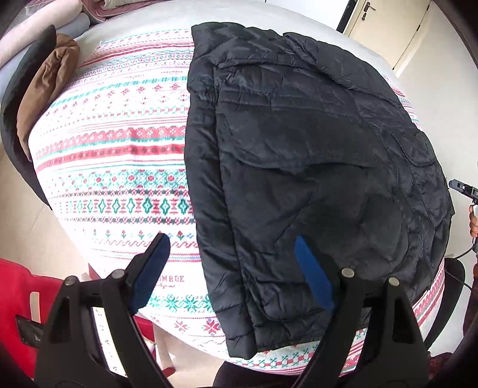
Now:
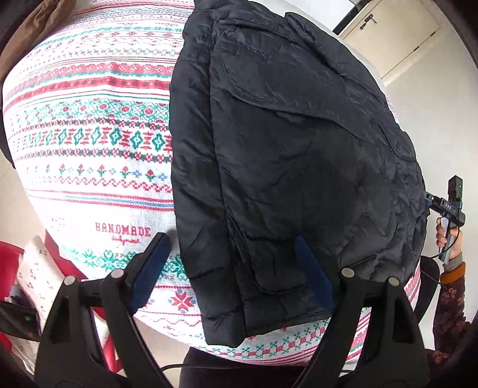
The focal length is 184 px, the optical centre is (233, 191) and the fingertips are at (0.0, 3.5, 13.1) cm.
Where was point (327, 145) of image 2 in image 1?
[328, 190]
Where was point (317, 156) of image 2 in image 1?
[318, 204]
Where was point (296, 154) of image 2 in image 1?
[297, 209]
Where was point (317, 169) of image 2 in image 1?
[317, 217]
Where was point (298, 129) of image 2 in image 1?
[299, 183]
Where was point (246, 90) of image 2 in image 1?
[249, 152]
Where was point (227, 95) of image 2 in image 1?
[234, 158]
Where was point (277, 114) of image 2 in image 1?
[279, 169]
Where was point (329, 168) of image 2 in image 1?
[330, 212]
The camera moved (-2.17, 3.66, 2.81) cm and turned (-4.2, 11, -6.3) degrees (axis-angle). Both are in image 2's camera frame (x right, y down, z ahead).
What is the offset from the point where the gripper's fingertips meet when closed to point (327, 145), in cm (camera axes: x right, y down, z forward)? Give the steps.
Match in image 1: (328, 190)
Lens distortion: too large to triangulate
Depth by eye ≈ 14.3 cm
Right of the camera ≈ 8.3 cm
Down from the camera ≈ -4.0 cm
From the fingertips = (right, down, depth) - fingertips = (8.3, -4.0, 14.3) - (0.0, 3.5, 13.1) = (8.3, -7.5, 1.2) cm
Between the fingers? no
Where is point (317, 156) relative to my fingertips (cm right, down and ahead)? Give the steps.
Match in image 1: (318, 204)
Lens distortion: too large to triangulate
Depth by eye ≈ 14.1 cm
Right of the camera ≈ 7.1 cm
Down from the camera ≈ -3.0 cm
From the fingertips = (right, down, depth) - fingertips = (7.1, -3.0, 14.1) - (0.0, 3.5, 13.1) = (7.1, -6.5, 1.0) cm
Between the fingers? no
